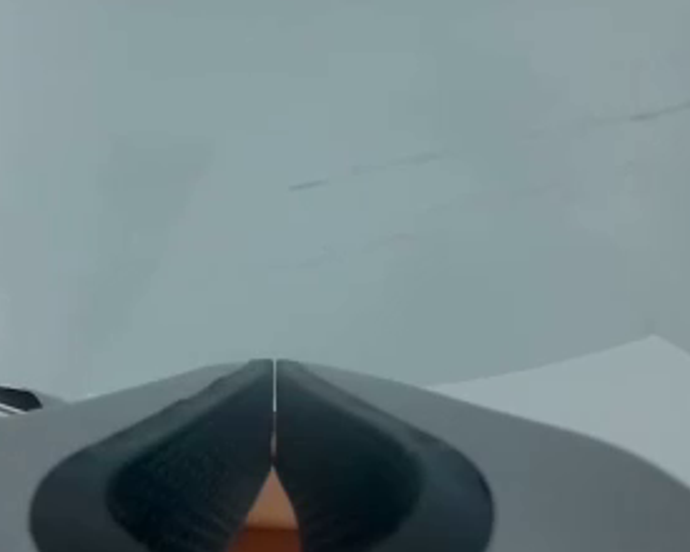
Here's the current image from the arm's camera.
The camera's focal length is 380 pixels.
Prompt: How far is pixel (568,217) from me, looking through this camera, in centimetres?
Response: 71.2

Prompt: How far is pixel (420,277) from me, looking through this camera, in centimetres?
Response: 75.5

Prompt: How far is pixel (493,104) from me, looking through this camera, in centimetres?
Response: 66.9

